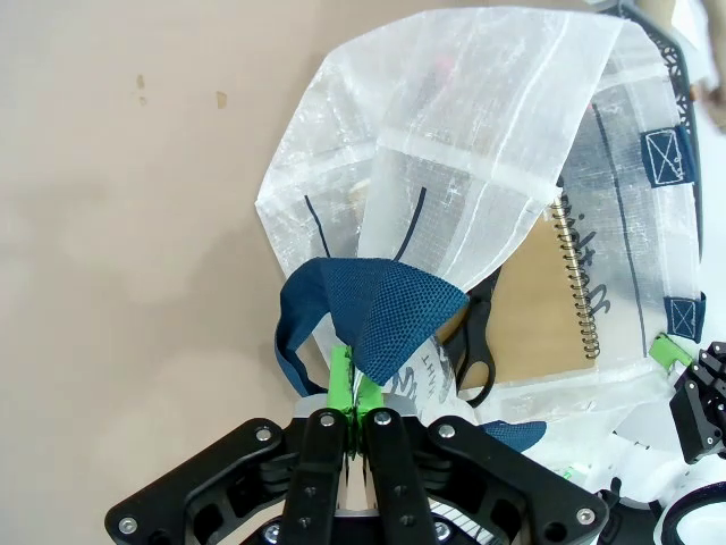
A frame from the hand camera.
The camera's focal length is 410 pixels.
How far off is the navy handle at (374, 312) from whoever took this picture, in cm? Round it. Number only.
14

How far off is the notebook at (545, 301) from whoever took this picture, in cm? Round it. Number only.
29

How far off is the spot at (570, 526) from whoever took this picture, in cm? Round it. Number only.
7

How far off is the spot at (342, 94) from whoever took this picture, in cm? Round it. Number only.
29

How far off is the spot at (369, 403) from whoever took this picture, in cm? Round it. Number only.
13

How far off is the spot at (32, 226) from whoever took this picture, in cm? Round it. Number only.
20

